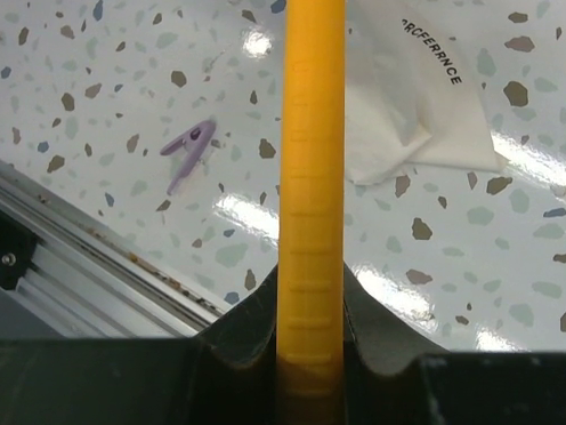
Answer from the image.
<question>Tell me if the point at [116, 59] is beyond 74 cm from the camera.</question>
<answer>no</answer>
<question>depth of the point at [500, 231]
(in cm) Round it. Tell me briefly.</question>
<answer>34 cm from the camera.</answer>
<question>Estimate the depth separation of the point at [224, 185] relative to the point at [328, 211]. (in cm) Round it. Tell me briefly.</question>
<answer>My estimate is 35 cm.</answer>
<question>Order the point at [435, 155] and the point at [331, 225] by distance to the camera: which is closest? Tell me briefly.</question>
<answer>The point at [331, 225] is nearer.</answer>
